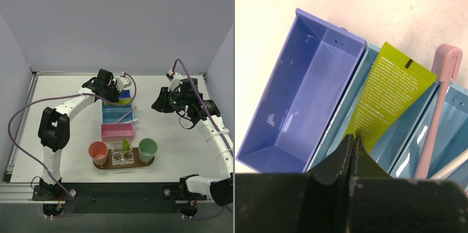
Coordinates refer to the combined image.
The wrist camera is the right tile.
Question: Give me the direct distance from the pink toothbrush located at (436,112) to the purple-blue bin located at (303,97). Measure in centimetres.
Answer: 17 cm

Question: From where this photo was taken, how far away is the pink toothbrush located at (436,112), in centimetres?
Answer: 18 cm

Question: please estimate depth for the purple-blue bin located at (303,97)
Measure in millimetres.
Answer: 259 mm

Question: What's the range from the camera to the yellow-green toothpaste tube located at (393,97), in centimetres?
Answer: 14 cm

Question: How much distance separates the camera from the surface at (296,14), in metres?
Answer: 0.18 m

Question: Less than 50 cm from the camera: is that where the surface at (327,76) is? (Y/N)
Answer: Y

